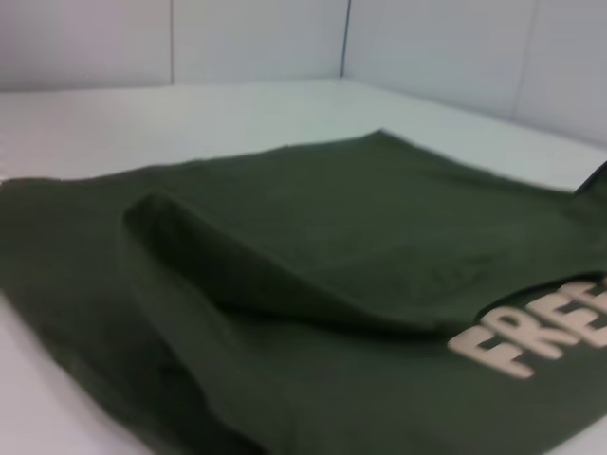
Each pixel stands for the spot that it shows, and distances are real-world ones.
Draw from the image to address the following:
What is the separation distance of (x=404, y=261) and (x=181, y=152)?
12.19 inches

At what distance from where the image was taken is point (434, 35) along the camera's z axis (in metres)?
1.015

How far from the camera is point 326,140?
72.8cm

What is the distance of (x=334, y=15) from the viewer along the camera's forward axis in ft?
3.690

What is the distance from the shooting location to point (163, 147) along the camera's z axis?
2.087 feet

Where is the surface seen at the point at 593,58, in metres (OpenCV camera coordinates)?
(0.415, -0.244, 0.820)

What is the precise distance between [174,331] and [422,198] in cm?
32.8

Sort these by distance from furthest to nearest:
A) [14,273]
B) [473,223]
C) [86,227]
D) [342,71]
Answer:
[342,71]
[473,223]
[86,227]
[14,273]

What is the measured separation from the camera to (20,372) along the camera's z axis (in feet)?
0.912

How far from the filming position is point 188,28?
942 millimetres

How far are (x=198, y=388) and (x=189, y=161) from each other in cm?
35.3

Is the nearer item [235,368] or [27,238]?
[235,368]

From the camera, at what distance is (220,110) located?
2.707ft

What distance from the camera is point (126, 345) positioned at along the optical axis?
301mm

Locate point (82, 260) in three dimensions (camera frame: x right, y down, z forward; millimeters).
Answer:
(-141, 19, 382)

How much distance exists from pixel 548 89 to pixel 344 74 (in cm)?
43.5

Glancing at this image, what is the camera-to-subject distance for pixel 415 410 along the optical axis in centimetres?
27.4

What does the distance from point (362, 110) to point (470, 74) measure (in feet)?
0.690

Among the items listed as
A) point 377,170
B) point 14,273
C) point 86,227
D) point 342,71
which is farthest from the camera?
point 342,71

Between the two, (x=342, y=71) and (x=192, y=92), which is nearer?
(x=192, y=92)

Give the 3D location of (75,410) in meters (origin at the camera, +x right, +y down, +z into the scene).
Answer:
(-0.098, 0.079, 0.256)

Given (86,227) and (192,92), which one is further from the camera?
(192,92)

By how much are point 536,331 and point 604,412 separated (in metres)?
0.071
